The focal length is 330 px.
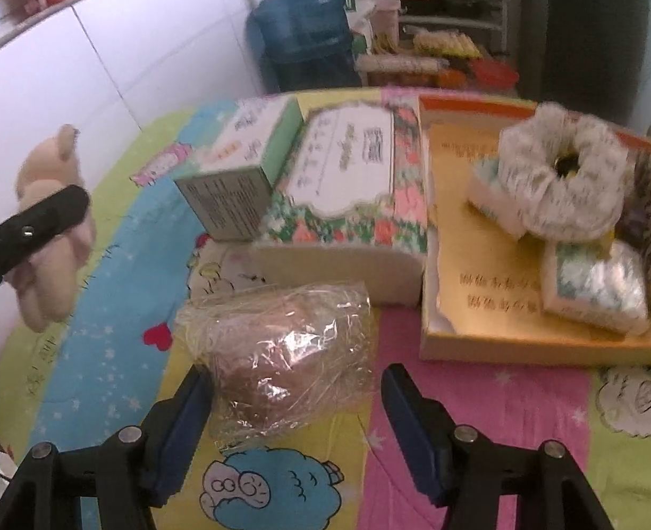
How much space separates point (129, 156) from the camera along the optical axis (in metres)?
0.382

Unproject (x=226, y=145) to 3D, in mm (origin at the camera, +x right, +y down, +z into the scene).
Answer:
(-63, -78, 195)

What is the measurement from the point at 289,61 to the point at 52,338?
0.904 m

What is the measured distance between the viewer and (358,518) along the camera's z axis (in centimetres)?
12.0

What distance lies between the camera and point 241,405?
0.338ft

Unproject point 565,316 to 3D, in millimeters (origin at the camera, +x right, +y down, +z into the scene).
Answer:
(139, 27, 149)

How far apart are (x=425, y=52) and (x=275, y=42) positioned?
0.647 metres

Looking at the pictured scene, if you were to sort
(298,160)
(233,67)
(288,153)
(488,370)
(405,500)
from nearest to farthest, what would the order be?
(405,500) → (488,370) → (298,160) → (288,153) → (233,67)

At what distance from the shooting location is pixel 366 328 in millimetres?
121

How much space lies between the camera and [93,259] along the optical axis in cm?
26.4

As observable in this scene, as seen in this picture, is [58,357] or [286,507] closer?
[286,507]

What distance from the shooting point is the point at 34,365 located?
0.202 m

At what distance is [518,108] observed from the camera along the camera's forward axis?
23.9 cm

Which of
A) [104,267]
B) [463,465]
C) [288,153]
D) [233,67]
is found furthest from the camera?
[233,67]

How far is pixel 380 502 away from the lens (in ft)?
0.405

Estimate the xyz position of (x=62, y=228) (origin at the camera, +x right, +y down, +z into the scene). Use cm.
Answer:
(-12.0, -1.9, 11.4)

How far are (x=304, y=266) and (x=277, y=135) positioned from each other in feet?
0.301

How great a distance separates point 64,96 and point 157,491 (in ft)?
1.577

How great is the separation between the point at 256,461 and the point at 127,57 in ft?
1.901

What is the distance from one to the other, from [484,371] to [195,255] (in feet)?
0.692

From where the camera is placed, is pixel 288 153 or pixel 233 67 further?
pixel 233 67

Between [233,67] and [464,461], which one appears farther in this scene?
[233,67]

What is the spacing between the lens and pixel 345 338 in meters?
0.116
